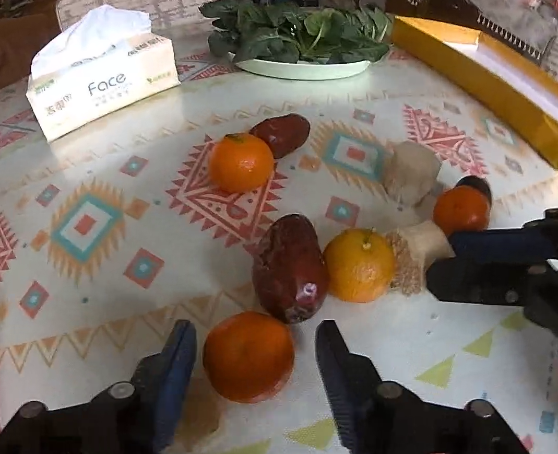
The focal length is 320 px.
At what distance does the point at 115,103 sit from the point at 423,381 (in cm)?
30.8

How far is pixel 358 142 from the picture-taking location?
22.9 centimetres

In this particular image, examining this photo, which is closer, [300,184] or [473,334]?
[473,334]

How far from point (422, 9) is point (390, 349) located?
194.6 cm

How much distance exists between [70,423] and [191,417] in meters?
0.06

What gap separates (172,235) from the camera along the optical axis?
169 mm

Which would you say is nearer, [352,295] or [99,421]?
[99,421]

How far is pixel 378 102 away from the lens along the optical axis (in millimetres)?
273

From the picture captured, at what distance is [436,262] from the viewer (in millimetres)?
120

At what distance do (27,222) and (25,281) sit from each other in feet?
0.17

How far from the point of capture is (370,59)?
28.0cm

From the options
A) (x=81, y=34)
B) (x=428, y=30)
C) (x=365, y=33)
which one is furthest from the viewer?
(x=428, y=30)

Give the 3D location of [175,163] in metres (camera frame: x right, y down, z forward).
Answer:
(-0.070, -0.044, 0.210)

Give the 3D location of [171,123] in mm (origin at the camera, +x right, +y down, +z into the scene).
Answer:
(-86, -86, 243)

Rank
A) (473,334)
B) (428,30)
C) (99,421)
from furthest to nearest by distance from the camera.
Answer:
(428,30)
(473,334)
(99,421)

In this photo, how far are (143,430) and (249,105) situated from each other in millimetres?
251

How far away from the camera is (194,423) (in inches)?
4.28

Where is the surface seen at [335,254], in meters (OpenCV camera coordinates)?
(0.024, 0.011, 0.133)

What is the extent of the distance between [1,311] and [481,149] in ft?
1.24

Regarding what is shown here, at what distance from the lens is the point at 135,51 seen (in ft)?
0.77

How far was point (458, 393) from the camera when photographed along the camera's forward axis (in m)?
0.12

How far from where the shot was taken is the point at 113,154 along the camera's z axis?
21.9 cm

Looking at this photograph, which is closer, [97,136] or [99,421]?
[99,421]
